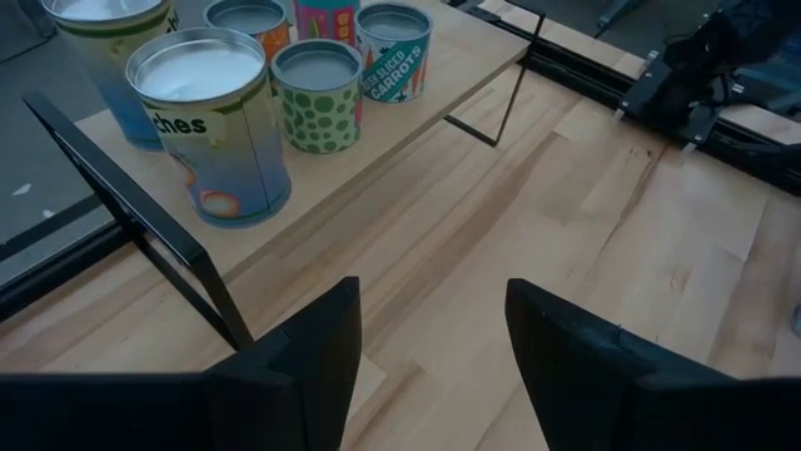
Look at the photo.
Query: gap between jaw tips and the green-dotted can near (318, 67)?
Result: 0.232 m
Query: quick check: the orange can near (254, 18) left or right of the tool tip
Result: left
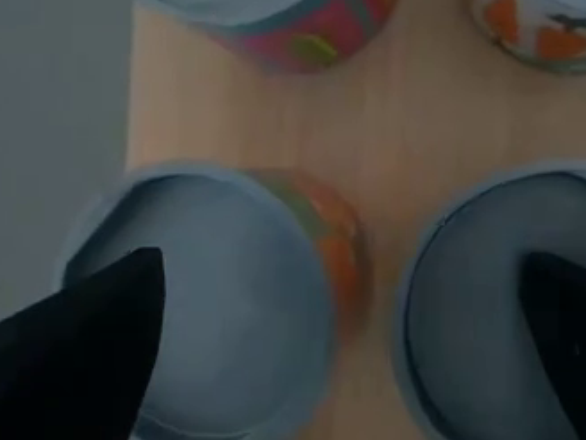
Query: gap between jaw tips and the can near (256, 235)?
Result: 0.021 m
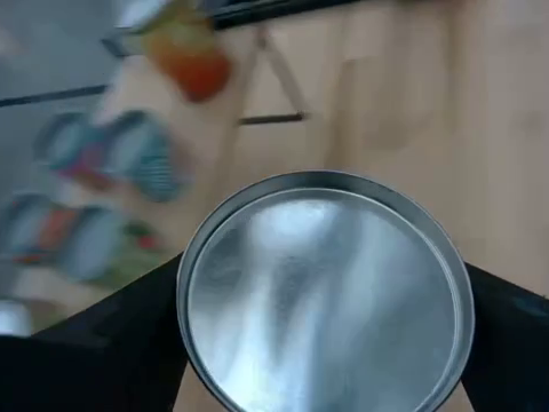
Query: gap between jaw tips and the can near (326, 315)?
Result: 0.022 m
